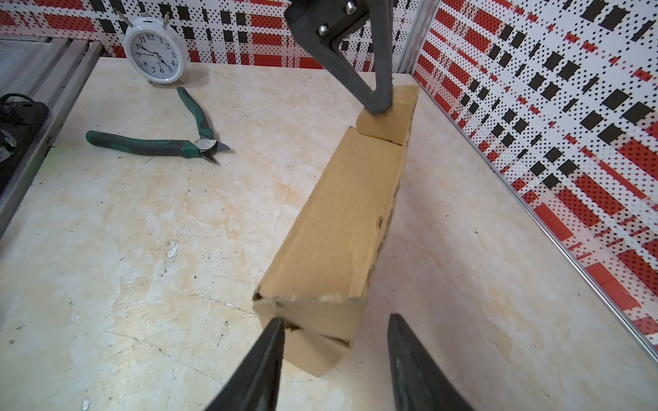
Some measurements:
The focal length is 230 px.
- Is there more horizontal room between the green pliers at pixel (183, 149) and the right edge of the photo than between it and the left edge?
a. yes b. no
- a
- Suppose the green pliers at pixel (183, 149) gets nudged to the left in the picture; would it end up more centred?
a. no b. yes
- a
